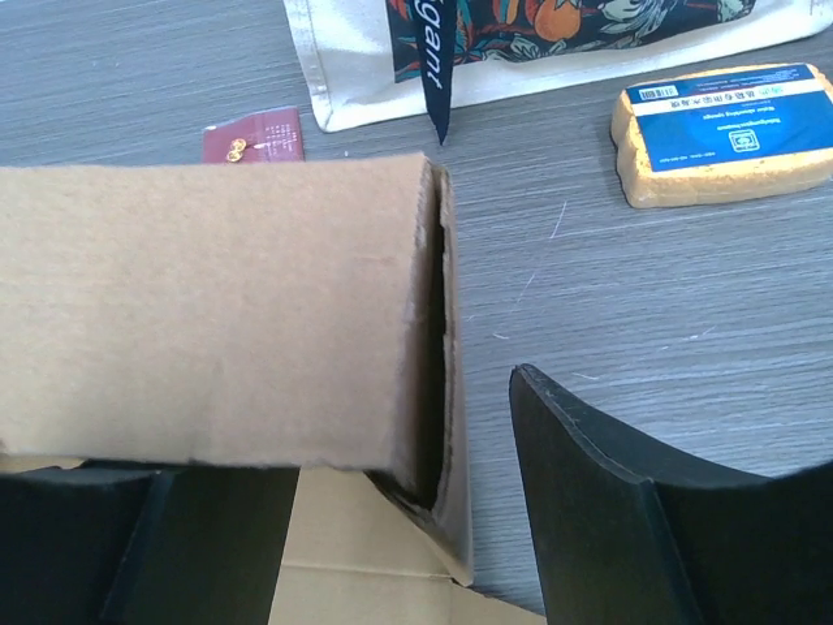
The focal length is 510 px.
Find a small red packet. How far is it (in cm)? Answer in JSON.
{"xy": [267, 136], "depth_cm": 35.0}
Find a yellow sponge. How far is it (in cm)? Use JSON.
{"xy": [738, 133], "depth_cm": 26.7}
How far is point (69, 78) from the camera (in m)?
0.405
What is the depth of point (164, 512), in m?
0.065
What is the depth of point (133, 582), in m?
0.062
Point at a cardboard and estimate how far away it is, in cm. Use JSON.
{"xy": [255, 315], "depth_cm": 7.8}
